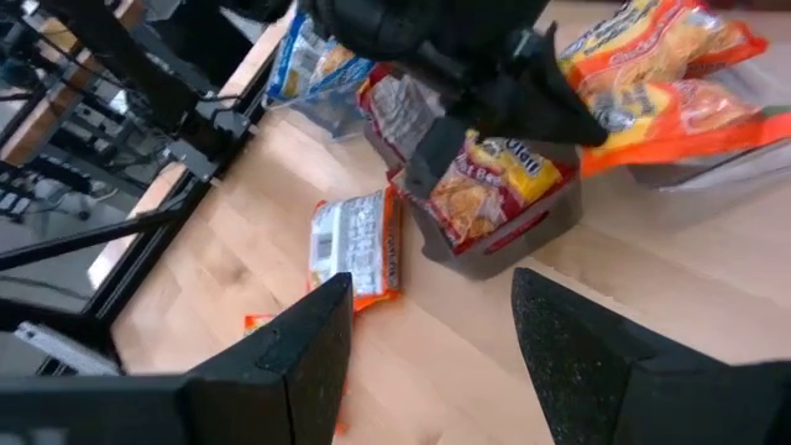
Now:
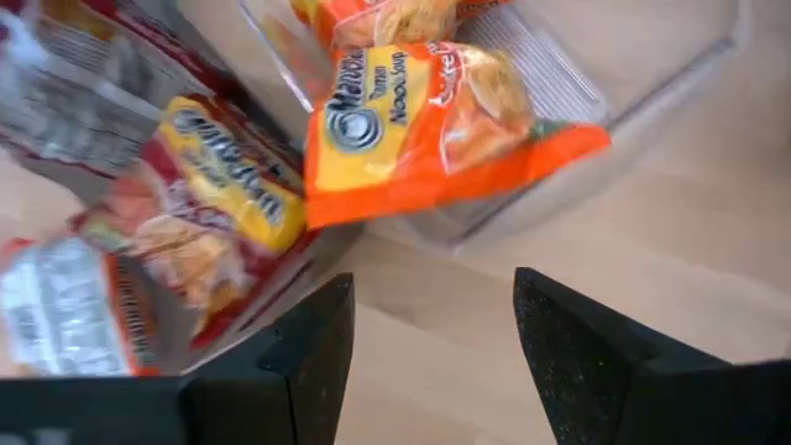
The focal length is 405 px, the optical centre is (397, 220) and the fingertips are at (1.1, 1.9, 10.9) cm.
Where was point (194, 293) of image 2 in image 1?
[457, 224]
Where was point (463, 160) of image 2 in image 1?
[703, 126]
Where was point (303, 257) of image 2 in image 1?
[541, 208]
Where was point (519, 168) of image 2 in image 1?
[752, 127]
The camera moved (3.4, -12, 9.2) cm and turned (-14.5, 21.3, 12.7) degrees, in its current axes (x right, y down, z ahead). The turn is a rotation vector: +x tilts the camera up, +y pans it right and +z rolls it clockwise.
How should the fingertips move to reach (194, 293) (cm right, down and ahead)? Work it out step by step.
Match in image 1: (457, 224)
Lens distortion: small
With the camera's turn undone = (457, 224) rotated by (14.5, -21.3, -12.7) degrees = (292, 122)
Disparity in y = 122 - 293 = -171 px
Pixels from centre = 122 - 220 = -98 px
Depth = (focal length × move down - pixels from centre × move ahead) / disparity = (405 × (-12) - (-98) × 9.2) / (-171) = (-4860 - (-901.6)) / (-171) = -3958.4 / (-171) = 23.1 cm
Right of the camera = (x - centre x) × depth / focal length = (194 - 397) × 23.1 / 405 = -11.6 cm
Down from the camera = (y - centre y) × depth / focal length = (293 - 220) × 23.1 / 405 = 4.2 cm
Offset = (right, down, depth) - fingertips = (-11.6, 4.2, 23.1) - (1.1, 1.9, 10.9) = (-12.7, 2.3, 12.2) cm
Between the fingers? no
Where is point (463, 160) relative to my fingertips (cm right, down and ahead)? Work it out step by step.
Match in image 1: (703, 126)
Lens distortion: small
With the camera's turn undone = (703, 126) rotated by (14.5, -21.3, -12.7) degrees = (496, -11)
Disparity in y = -11 - 160 = -171 px
Pixels from centre = -11 - 220 = -231 px
Depth = (focal length × move down - pixels from centre × move ahead) / disparity = (405 × (-12) - (-231) × 9.2) / (-171) = (-4860 - (-2125.2)) / (-171) = -2734.8 / (-171) = 16.0 cm
Right of the camera = (x - centre x) × depth / focal length = (463 - 397) × 16.0 / 405 = 2.6 cm
Down from the camera = (y - centre y) × depth / focal length = (160 - 220) × 16.0 / 405 = -2.4 cm
Offset = (right, down, depth) - fingertips = (2.6, -2.4, 16.0) - (1.1, 1.9, 10.9) = (1.5, -4.3, 5.1) cm
Between the fingers? no
